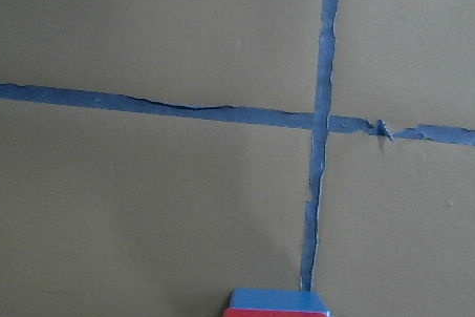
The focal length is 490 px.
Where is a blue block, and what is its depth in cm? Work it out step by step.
Pixel: (245, 297)
Edge pixels: (231, 296), (325, 304)
Span in pixels = √((325 - 231)² + (304 - 296)²) = 94 px
True span ≈ 5.1 cm
Depth = focal length · true span / span in pixels = 490 · 5.1 / 94 = 26.6 cm
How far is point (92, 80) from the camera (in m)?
0.291
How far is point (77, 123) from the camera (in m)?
0.289
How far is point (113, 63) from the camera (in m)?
0.292
